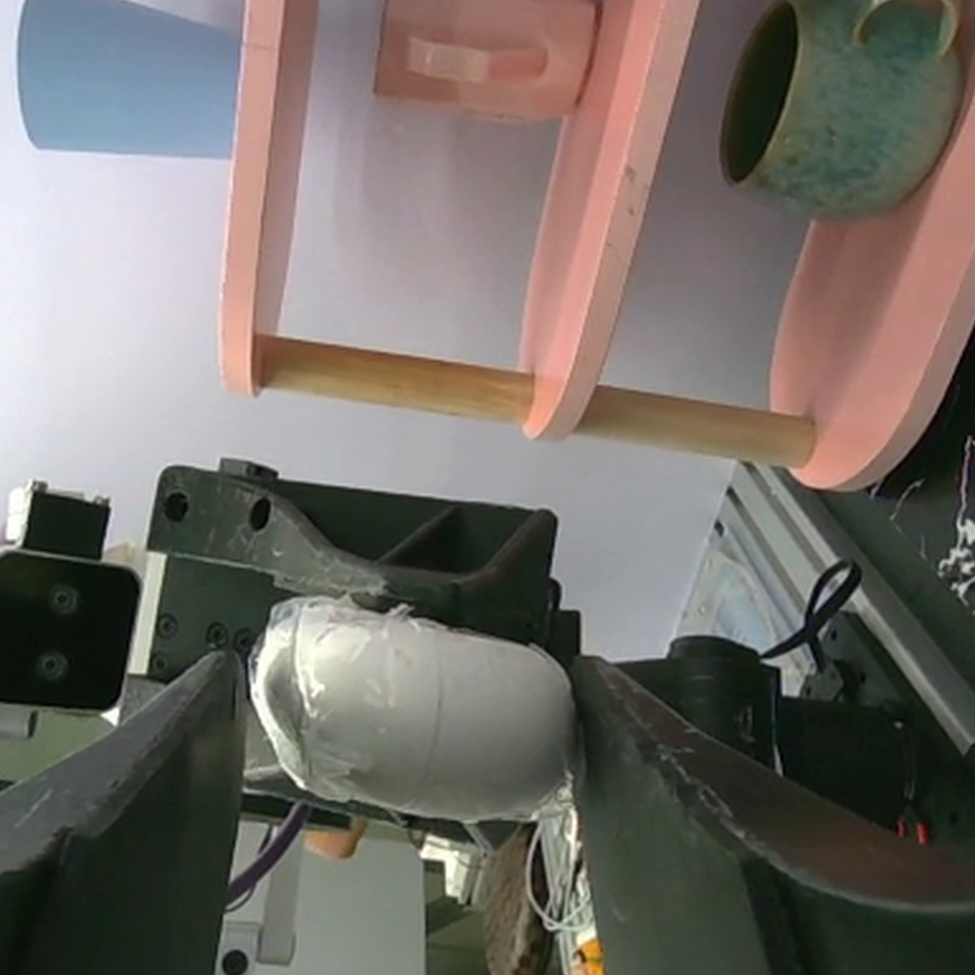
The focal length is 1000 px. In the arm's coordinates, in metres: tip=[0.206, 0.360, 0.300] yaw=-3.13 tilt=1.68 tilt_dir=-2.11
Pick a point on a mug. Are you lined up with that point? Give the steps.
Mug: pixel (844, 97)
Where the gripper would land if lowered straight down: right of the picture
Offset right in the picture ≈ 0.153 m, after correcting for the viewing angle (in raw pixels, the point is left of the landing spot)
Offset up in the picture ≈ 0.356 m
Picture right, in the arm's axes = (cos(yaw), sin(yaw)) = (cos(-3.13), sin(-3.13)) = (-1.000, -0.012)
Picture up, in the arm's axes = (-sin(yaw), cos(yaw)) = (0.012, -1.000)
Move = offset right · picture right + offset up · picture up = 0.153 · (-1.000, -0.012) + 0.356 · (0.012, -1.000) = (-0.149, -0.358) m
New position = tip + move = (0.206, 0.360) + (-0.149, -0.358) = (0.057, 0.002) m
Distance to move = √((-0.149)² + (-0.358)²) = 0.388 m
Lined up (within 0.02 m)? 0.388 ≥ 0.02, so no
